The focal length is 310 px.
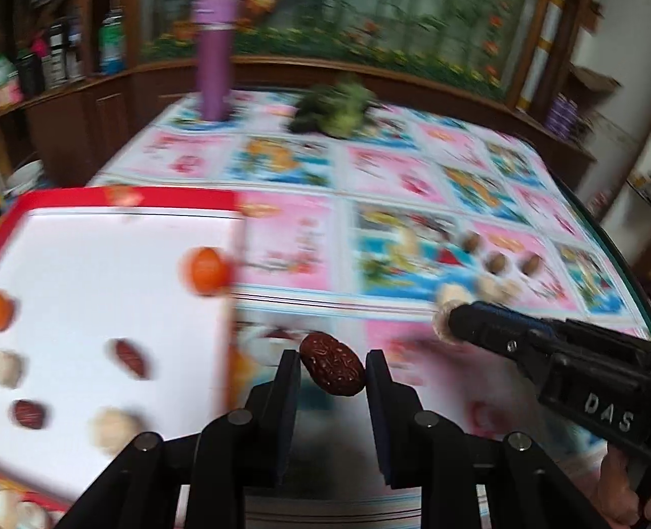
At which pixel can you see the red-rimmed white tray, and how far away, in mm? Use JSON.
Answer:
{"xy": [81, 273], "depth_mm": 193}

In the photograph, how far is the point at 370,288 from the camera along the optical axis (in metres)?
0.241

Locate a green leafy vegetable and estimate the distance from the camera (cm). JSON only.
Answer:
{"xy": [339, 106], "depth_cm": 39.2}

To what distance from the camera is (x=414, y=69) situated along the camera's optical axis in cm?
111.9

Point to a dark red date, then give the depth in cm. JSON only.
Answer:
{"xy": [332, 365], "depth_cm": 11.3}

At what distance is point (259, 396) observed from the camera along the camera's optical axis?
0.088m

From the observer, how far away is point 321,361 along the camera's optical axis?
0.373 ft

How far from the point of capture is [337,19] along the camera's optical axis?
989 mm

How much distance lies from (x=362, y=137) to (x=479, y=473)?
0.471m

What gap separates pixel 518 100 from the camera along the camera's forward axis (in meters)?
1.139

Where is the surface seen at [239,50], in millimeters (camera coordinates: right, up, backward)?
(-353, 876, -1015)

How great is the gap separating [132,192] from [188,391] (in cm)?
18.5

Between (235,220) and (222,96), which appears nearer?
(235,220)

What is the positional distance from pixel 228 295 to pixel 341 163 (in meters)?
0.252

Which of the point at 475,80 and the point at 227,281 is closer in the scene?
the point at 227,281

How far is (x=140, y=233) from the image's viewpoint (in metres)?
0.236

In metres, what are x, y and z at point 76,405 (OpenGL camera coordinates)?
(-0.151, -0.082, -0.128)

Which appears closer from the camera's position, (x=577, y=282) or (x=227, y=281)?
(x=227, y=281)

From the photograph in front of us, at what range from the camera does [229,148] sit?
0.376 meters

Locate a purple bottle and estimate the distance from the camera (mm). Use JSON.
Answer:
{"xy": [215, 58], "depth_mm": 376}

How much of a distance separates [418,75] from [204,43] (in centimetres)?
109.1
